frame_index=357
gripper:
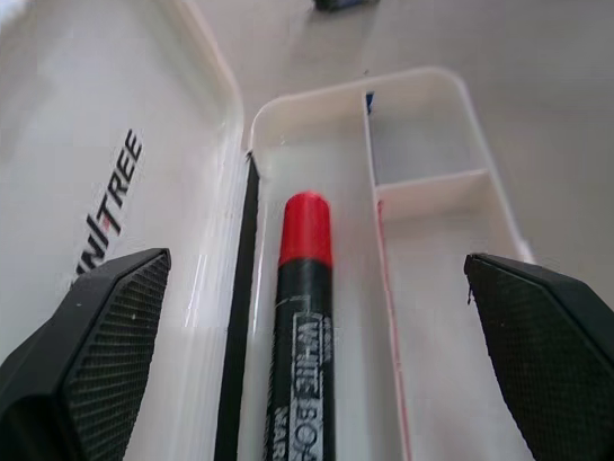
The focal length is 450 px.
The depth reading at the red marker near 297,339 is 13.3 cm.
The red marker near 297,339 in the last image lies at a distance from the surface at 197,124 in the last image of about 9.4 cm.
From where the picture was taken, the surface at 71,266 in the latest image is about 9.9 cm away.
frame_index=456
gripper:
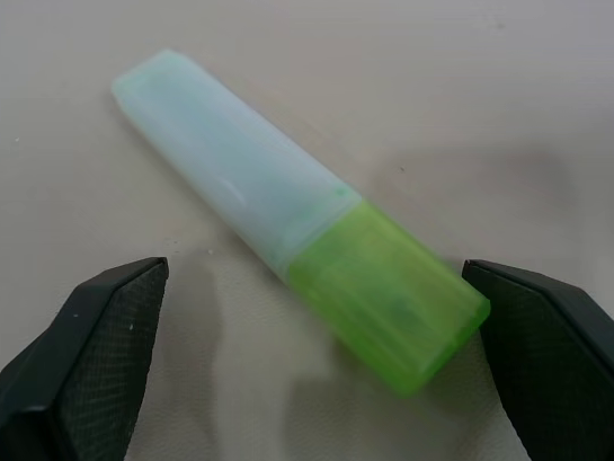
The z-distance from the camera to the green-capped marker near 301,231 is 9.1 cm.
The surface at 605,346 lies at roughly 6.3 cm from the camera.
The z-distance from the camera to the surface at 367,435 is 8.7 cm.
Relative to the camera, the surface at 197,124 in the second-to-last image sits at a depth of 17.3 cm.
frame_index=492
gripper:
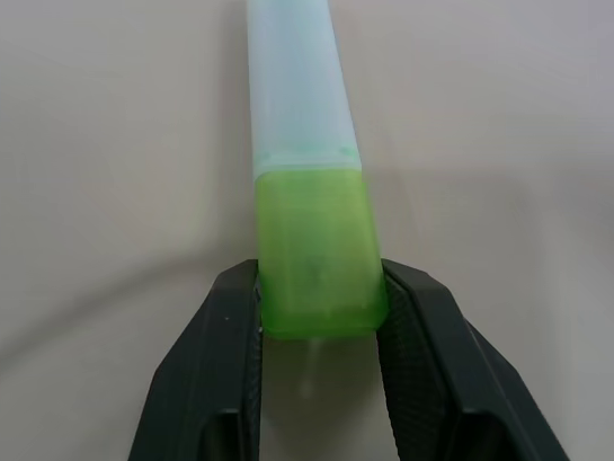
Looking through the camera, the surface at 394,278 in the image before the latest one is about 8.5 cm away.
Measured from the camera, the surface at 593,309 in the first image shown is 6.9 cm away.
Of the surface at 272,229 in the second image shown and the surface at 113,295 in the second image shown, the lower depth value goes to the surface at 113,295 in the second image shown.
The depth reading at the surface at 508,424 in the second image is 8.7 cm.
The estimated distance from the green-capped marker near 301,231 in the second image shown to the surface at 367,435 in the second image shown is 4.3 cm.
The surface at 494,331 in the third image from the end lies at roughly 9.0 cm from the camera.
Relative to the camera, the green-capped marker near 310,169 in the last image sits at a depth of 9.9 cm.
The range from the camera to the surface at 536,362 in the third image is 9.7 cm.
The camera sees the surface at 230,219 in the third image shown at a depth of 10.2 cm.
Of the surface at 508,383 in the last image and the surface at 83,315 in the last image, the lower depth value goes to the surface at 508,383 in the last image.
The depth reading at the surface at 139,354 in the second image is 7.8 cm.
